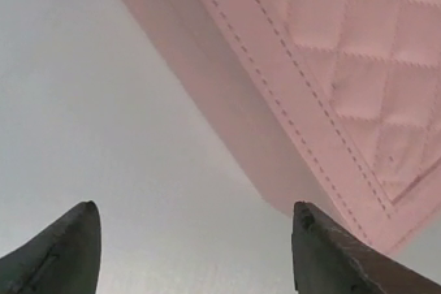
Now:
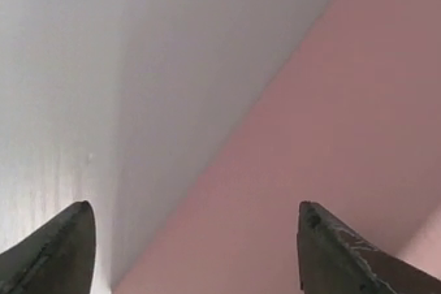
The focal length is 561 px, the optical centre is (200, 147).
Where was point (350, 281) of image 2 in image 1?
on the gripper
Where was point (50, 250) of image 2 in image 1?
on the gripper
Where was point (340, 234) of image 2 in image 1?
on the gripper
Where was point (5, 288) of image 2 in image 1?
on the gripper
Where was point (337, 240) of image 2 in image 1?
on the gripper
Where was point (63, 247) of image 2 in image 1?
on the gripper
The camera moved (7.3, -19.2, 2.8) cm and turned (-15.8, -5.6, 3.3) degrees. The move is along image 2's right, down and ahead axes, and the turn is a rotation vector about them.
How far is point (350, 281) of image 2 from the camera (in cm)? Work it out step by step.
In image 1: it moves with the camera, so can't triangulate
Depth by eye ≈ 9.4 cm
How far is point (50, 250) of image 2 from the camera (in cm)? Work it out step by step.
In image 1: it moves with the camera, so can't triangulate
Depth by eye ≈ 10.6 cm
